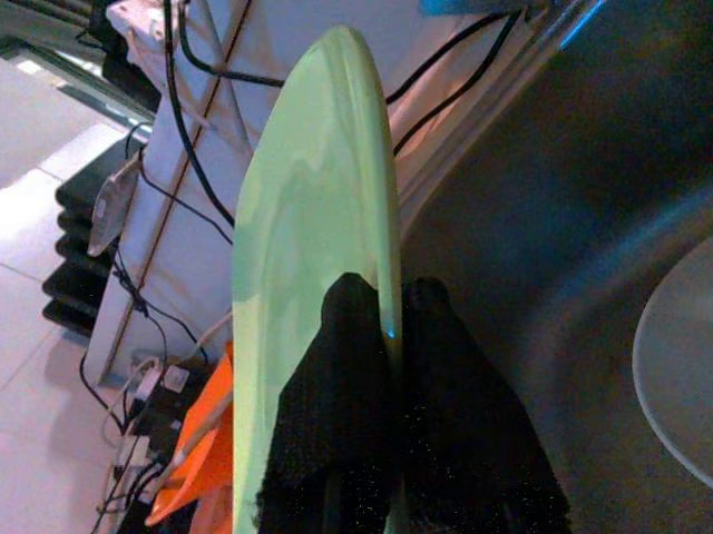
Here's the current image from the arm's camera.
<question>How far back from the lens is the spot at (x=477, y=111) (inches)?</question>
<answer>~14.0 inches</answer>
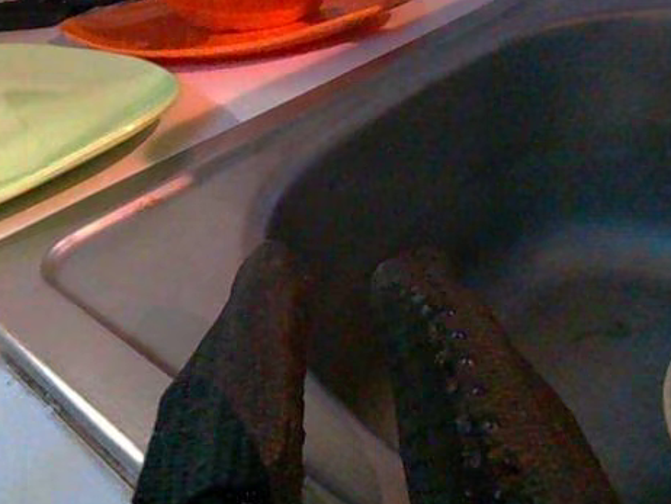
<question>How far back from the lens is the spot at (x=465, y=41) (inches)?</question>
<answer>~13.0 inches</answer>
